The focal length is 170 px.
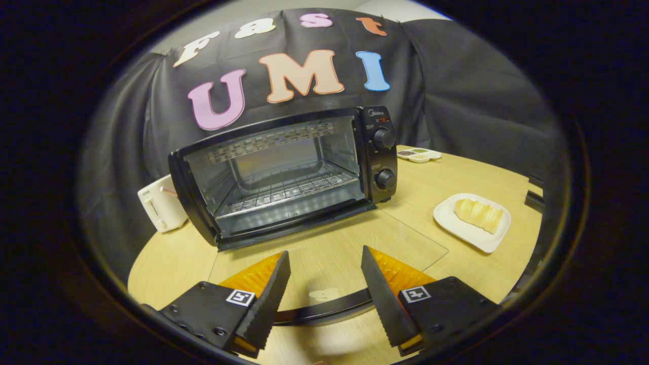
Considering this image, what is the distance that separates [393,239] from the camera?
0.712ft

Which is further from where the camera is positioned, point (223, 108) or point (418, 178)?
point (223, 108)

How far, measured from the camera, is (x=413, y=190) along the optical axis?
344mm

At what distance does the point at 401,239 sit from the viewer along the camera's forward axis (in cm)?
21.3

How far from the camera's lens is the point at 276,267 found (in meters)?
0.109

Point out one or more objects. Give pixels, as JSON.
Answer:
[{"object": "open oven", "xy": [284, 172]}]

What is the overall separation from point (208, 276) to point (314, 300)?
17.8 cm

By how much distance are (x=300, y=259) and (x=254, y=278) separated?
12.8cm

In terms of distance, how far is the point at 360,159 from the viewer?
10.02 inches

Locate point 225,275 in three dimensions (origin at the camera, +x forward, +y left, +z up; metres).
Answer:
(0.179, 0.152, -0.147)

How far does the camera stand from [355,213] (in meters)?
0.261

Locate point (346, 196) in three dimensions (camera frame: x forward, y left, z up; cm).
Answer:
(29.0, -3.1, -1.4)

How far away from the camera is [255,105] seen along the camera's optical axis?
0.570m

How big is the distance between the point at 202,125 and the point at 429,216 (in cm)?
90.0

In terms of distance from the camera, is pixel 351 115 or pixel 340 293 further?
pixel 351 115

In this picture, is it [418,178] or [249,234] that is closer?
[249,234]

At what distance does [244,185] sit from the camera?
362 mm

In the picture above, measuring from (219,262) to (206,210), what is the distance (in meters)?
0.105
